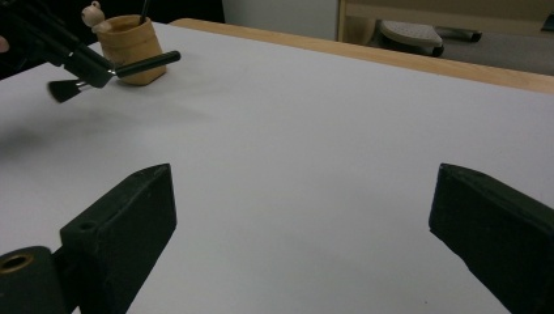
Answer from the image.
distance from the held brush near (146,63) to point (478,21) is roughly 135.4 cm
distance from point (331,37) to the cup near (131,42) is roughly 131.5 cm
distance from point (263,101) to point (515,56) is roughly 192.0 cm
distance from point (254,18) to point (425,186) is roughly 164.5 cm
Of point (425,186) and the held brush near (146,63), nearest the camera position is point (425,186).
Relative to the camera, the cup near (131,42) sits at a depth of 37.4 cm.
